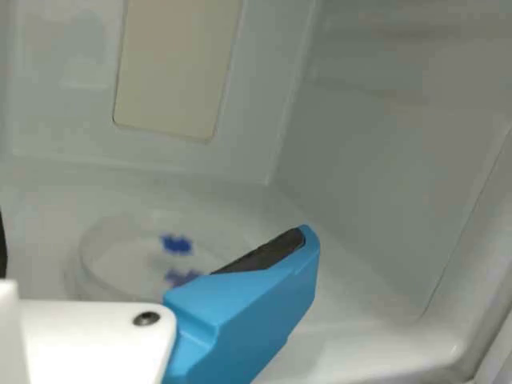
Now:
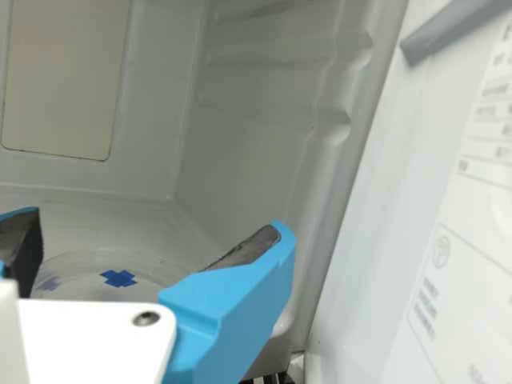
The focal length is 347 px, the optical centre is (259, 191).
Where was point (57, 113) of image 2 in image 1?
[166, 89]
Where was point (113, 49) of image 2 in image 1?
[224, 20]
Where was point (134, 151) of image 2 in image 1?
[235, 131]
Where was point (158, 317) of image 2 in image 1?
on the gripper
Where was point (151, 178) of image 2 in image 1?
[250, 161]
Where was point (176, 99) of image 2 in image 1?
[282, 76]
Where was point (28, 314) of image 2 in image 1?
on the gripper
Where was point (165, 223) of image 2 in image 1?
[271, 210]
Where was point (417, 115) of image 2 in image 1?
out of view
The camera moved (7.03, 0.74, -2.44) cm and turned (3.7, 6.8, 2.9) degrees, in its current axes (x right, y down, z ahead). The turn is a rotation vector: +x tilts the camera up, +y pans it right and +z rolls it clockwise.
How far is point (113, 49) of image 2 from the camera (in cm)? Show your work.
Same point in image 1: (224, 20)
Lens distortion: small
Without the rotation = (224, 20) rotated by (-3.7, -6.8, -2.9) degrees = (175, 47)
Shift in x = 175 - 113 = 62 px
Pixels from centre = 175 - 259 = -84 px
Depth = (focal length * move right - pixels from centre * move ahead) / shift = (347 * 7.03 - (-84) * (-2.44)) / 62 = (2439.41 - 204.96) / 62 = 2234.45 / 62 = 36.0 cm
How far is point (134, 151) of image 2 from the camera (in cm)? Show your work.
Same point in image 1: (235, 131)
Lens distortion: small
Without the rotation = (235, 131) rotated by (-3.7, -6.8, -2.9) degrees = (191, 155)
Shift in x = 191 - 134 = 57 px
Pixels from centre = 191 - 259 = -68 px
Depth = (focal length * move right - pixels from centre * move ahead) / shift = (347 * 7.03 - (-68) * (-2.44)) / 57 = (2439.41 - 165.92) / 57 = 2273.49 / 57 = 39.9 cm
